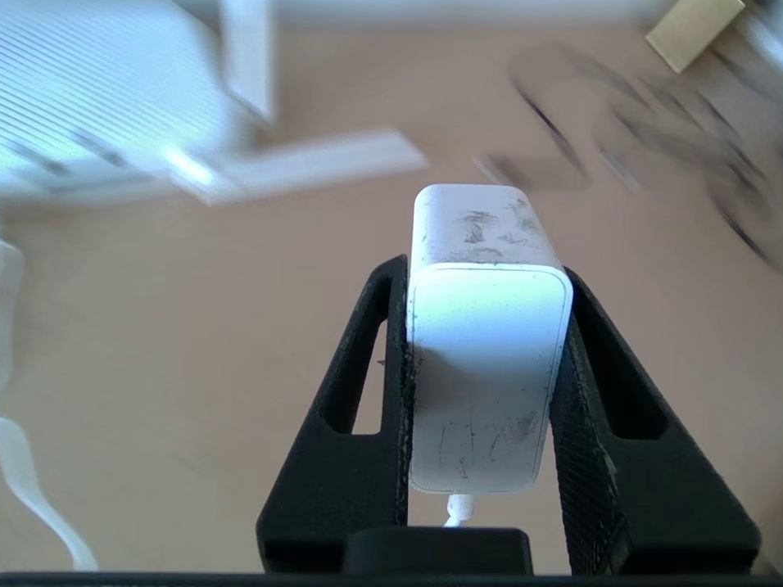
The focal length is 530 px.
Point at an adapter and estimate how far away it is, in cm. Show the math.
Location: (487, 341)
Endpoints: (407, 336), (562, 345)
Span in the image = sqrt((562 - 407)^2 + (345 - 336)^2) = 155 px
Actual span: about 2.9 cm
Depth = focal length * actual span / span in the image = 530 * 2.9 / 155 = 9.9 cm
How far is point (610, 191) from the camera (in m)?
0.533
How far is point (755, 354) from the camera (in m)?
0.496
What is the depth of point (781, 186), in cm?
65.4
